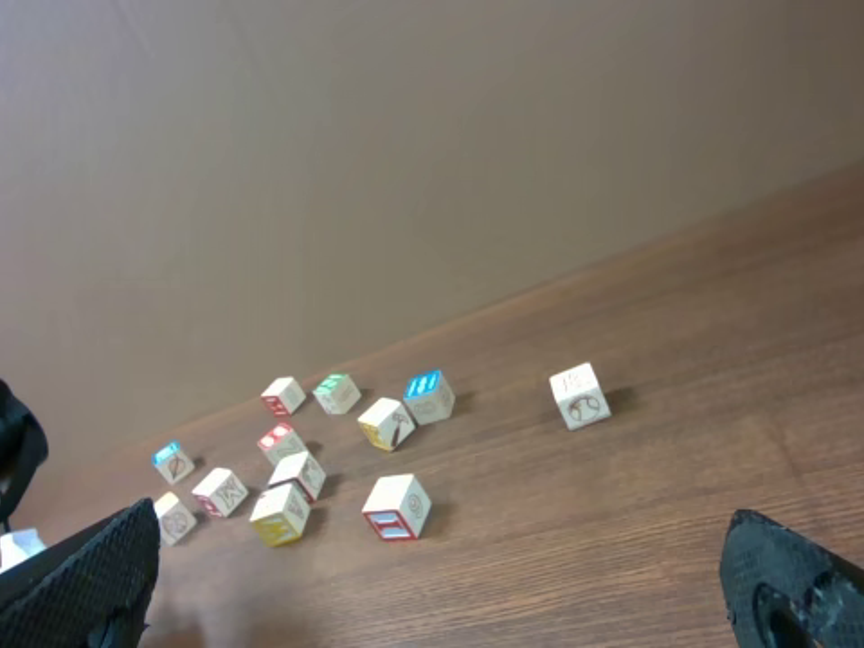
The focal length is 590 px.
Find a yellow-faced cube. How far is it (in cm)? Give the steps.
Location: (279, 513)
Edge pixels: (268, 489), (294, 541)
Size in the image = sqrt((294 - 268)^2 + (541 - 489)^2) = 58 px
True size: about 4.3 cm
Distance from the camera = focal length * true size / size in the image = 590 * 4.3 / 58 = 43.7 cm
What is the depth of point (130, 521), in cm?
8.7
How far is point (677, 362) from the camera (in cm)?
40.6
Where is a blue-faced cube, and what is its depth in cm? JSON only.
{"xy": [171, 461], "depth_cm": 61.6}
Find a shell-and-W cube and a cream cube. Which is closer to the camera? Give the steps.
Shell-and-W cube: at (429, 396), depth: about 47.4 cm
Cream cube: at (396, 510), depth: about 36.5 cm
Depths: 36.5 < 47.4
Closer to the camera: cream cube
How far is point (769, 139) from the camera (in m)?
0.541
